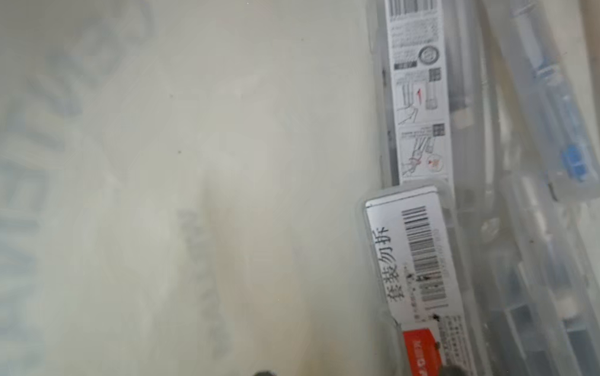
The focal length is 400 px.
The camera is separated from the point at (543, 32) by 15.9 cm.
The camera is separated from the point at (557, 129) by 16.1 cm.
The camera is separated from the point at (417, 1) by 17.0 cm.
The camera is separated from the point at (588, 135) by 15.6 cm.
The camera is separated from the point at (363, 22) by 17.0 cm.
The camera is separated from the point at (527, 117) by 16.5 cm.
